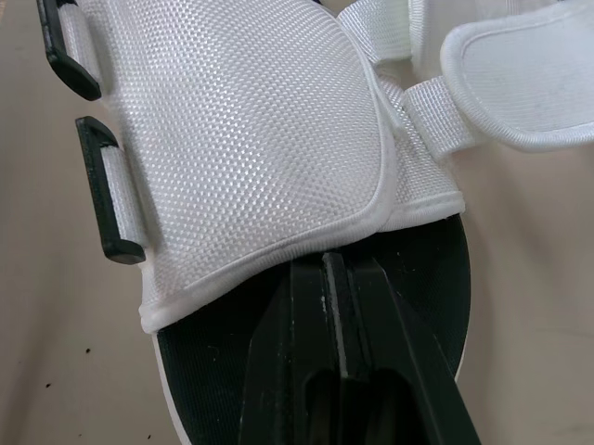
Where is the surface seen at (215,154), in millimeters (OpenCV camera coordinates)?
(-21, -17, 90)

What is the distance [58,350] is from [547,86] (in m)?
0.173

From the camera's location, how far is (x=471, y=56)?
10.4 centimetres

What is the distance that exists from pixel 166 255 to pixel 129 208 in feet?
0.047

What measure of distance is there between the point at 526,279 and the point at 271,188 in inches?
4.35

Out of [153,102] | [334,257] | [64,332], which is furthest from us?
[64,332]

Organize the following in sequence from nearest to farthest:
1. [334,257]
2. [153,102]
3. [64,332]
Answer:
[334,257]
[153,102]
[64,332]

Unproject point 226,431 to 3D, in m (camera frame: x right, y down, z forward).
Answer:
(-0.017, 0.050, 0.087)

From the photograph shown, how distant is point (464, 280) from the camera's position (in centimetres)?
11.1

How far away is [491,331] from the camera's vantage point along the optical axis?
4.96 inches

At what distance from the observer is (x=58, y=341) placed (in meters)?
0.121

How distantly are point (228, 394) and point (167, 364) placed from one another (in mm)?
18

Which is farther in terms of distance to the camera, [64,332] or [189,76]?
[64,332]

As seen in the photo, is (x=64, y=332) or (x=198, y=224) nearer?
(x=198, y=224)

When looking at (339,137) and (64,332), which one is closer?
(339,137)

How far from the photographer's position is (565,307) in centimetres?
13.2

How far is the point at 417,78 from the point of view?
117 millimetres

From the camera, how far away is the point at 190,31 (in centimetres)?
10.0

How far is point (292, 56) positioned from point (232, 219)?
0.051 metres

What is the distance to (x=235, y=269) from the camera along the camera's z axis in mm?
85

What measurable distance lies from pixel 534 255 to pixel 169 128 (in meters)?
0.141

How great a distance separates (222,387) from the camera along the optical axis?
8.9cm

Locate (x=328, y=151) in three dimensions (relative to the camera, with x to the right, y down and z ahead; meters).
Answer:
(0.007, -0.018, 0.092)
